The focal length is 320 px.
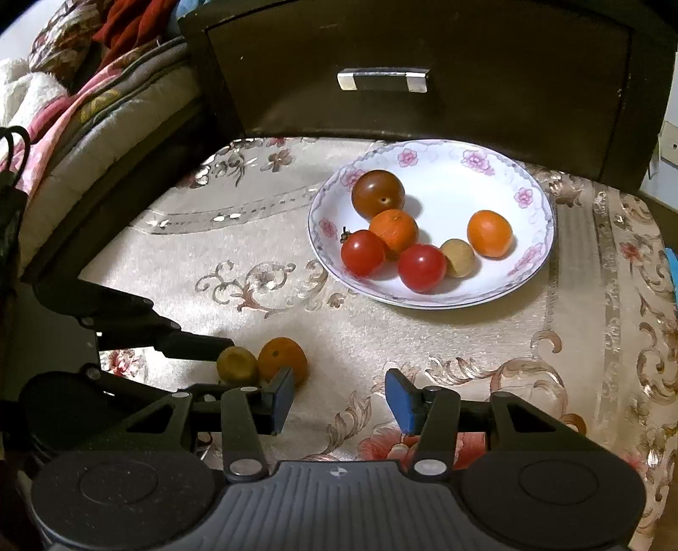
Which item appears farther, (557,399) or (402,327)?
(402,327)

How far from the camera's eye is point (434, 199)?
0.800ft

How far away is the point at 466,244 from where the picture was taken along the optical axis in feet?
0.60

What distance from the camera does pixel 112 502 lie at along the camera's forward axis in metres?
0.04

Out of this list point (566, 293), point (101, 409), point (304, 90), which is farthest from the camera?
point (304, 90)

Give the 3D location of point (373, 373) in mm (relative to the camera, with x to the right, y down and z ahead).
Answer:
(19, 45, 184)

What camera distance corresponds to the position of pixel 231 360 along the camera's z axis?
0.603 feet

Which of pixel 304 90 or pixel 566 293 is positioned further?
pixel 304 90

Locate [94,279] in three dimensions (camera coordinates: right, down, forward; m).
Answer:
(-0.288, -0.022, 0.283)

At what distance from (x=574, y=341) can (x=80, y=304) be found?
0.973 feet

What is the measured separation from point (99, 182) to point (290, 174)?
24.6 centimetres

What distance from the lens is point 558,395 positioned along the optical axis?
5.67 inches

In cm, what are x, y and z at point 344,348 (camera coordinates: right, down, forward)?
(0.2, 3.2, 19.8)

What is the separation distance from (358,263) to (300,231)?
94 mm

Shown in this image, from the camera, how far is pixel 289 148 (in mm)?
342

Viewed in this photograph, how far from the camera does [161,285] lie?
26.9 cm

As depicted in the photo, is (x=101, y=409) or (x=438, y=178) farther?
(x=438, y=178)

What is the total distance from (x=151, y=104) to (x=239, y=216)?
226mm

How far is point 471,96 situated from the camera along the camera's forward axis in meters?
0.22

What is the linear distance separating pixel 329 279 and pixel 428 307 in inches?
3.57

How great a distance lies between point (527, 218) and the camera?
0.645ft

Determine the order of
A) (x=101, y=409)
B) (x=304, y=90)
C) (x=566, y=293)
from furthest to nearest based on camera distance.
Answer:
(x=304, y=90) → (x=566, y=293) → (x=101, y=409)

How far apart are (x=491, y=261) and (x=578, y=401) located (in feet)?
0.36
